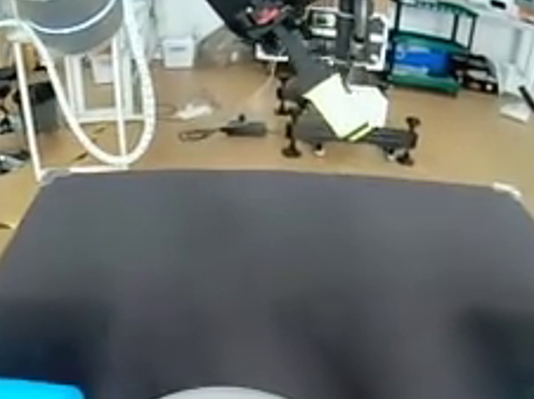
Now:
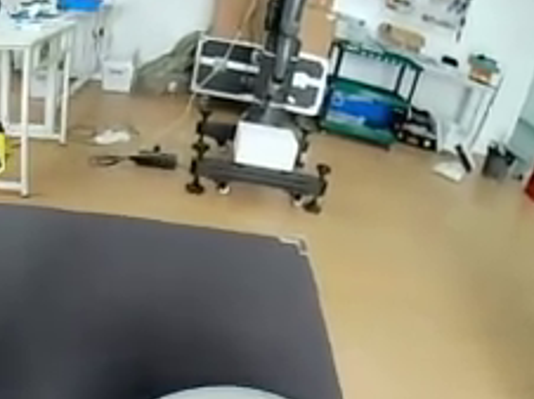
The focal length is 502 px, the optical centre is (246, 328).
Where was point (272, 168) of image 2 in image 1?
[365, 126]
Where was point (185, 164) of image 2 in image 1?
[278, 129]
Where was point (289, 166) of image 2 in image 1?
[381, 122]
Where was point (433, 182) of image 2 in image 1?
[502, 125]
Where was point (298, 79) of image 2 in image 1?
[372, 36]
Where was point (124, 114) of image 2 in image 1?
[197, 88]
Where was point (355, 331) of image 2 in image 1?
hidden
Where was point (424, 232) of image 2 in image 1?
[509, 174]
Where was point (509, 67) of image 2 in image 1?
out of view
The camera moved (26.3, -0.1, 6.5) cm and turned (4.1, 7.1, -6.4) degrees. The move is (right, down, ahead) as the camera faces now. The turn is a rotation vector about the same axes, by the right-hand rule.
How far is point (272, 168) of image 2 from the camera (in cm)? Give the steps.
Match in image 1: (365, 126)
Lens distortion: too large to triangulate
Estimated depth ≈ 235.4 cm
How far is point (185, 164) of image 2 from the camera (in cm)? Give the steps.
Match in image 1: (278, 129)
Lens distortion: too large to triangulate
Estimated depth ≈ 259.8 cm
